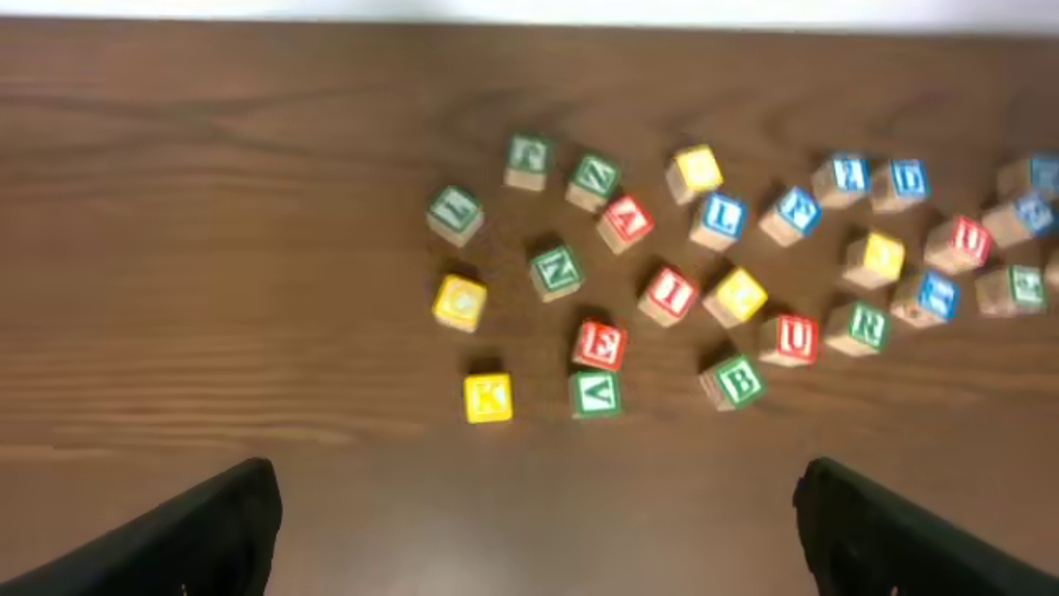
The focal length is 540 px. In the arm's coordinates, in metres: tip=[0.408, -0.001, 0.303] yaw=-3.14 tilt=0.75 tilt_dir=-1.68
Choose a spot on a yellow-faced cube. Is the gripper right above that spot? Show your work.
Yellow-faced cube: at (735, 297)
Spot straight below the gripper: (486, 465)
Error right in the picture ≈ 0.180 m
Error up in the picture ≈ 0.124 m
Picture right, in the arm's axes = (cos(yaw), sin(yaw)) = (cos(-3.14), sin(-3.14)) = (-1.000, -0.002)
Picture up, in the arm's axes = (-sin(yaw), cos(yaw)) = (0.002, -1.000)
Move = error right × picture right + error up × picture up = 0.180 × (-1.000, -0.002) + 0.124 × (0.002, -1.000) = (-0.180, -0.124) m
Target = tip + move = (0.408, -0.001) + (-0.180, -0.124) = (0.228, -0.125) m
Distance to move = √((-0.180)² + (-0.124)²) = 0.219 m
Lined up (within 0.02 m)? 0.219 ≥ 0.02, so no
